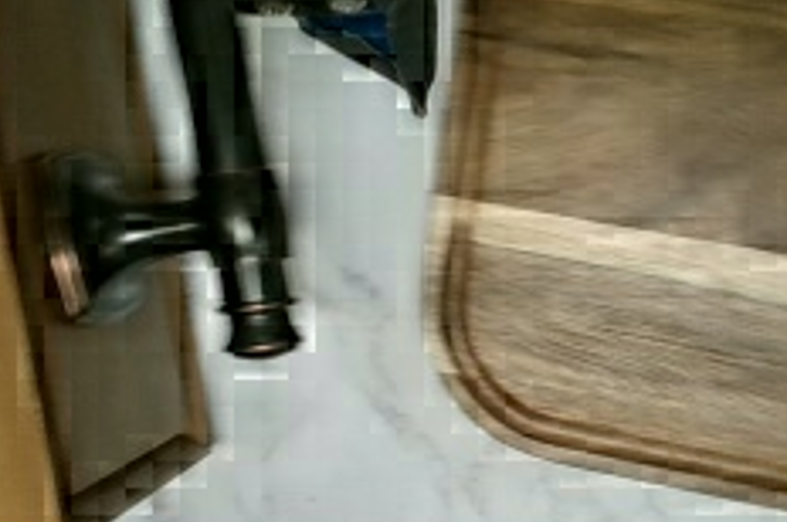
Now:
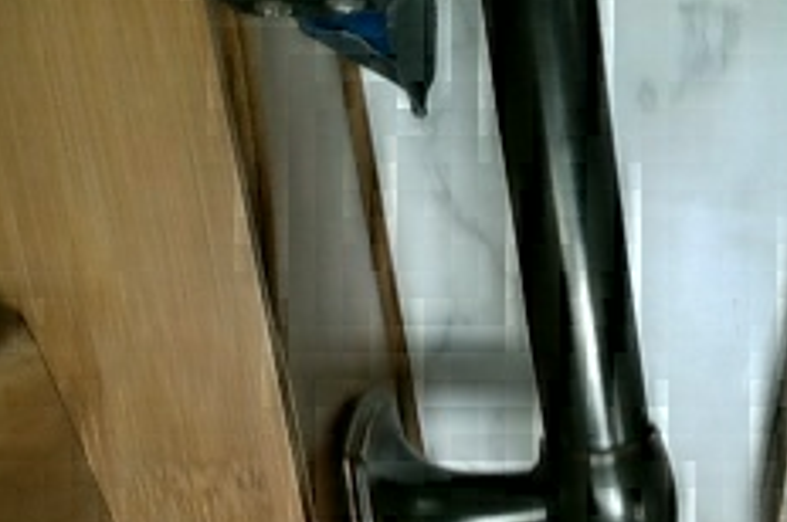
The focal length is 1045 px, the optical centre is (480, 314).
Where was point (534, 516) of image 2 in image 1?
[187, 227]
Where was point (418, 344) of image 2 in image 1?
[172, 173]
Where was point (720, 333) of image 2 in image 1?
[390, 167]
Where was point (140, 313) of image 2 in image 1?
out of view
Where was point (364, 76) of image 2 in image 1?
out of view
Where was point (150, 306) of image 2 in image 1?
out of view
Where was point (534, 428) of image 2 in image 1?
hidden
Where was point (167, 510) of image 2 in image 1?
out of view
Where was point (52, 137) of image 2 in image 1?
out of view
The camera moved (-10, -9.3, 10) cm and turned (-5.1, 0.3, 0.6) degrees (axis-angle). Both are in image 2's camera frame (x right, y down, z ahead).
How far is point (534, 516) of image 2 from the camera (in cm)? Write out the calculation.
In image 1: (187, 227)
Lens distortion: small
Without the rotation = (187, 227) rotated by (5.1, -0.3, -0.6) degrees = (176, 135)
Disparity in y = 135 - 516 = -381 px
Pixels from centre = 135 - 314 = -179 px
Depth = (focal length × move down - pixels from centre × move ahead) / disparity = (1045 × (-9.3) - (-179) × 10) / (-381) = (-9718.5 - (-1790)) / (-381) = -7928.5 / (-381) = 20.8 cm
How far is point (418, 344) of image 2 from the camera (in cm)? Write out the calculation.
In image 1: (172, 173)
Lens distortion: small
Without the rotation = (172, 173) rotated by (5.1, -0.3, -0.6) degrees = (159, 80)
Disparity in y = 80 - 344 = -264 px
Pixels from centre = 80 - 314 = -234 px
Depth = (focal length × move down - pixels from centre × move ahead) / disparity = (1045 × (-9.3) - (-234) × 10) / (-264) = (-9718.5 - (-2340)) / (-264) = -7378.5 / (-264) = 27.9 cm
